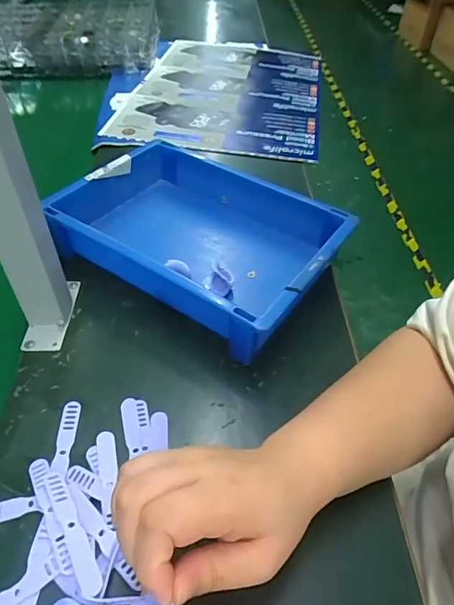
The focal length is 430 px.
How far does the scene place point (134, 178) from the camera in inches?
23.09

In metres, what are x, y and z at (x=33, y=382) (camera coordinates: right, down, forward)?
(-0.184, 0.076, 0.410)

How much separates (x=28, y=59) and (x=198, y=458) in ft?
3.454

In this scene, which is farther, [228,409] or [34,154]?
[34,154]

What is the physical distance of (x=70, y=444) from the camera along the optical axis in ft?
1.190

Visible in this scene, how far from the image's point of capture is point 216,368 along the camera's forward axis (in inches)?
16.76

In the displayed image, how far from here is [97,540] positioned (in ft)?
1.008

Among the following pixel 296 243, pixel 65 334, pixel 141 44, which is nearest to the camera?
pixel 65 334

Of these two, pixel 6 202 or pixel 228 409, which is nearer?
pixel 6 202

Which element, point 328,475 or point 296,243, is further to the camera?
point 296,243

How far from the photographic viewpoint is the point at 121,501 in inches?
8.49

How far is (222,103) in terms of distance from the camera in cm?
85.7

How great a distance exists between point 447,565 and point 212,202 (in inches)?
18.40

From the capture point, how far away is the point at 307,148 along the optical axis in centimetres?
75.1

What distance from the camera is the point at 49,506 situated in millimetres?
318

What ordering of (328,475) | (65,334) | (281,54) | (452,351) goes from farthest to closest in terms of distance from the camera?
(281,54), (65,334), (452,351), (328,475)

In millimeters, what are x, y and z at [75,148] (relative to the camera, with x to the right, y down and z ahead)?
(-410, -417, 1168)

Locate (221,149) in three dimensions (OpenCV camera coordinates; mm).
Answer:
(-9, -262, 736)

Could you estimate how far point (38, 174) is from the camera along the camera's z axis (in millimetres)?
1203

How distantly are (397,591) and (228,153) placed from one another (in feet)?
2.093

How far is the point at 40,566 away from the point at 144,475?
14.3 centimetres

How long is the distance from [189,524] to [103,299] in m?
0.329

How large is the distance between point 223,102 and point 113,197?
1.357 feet
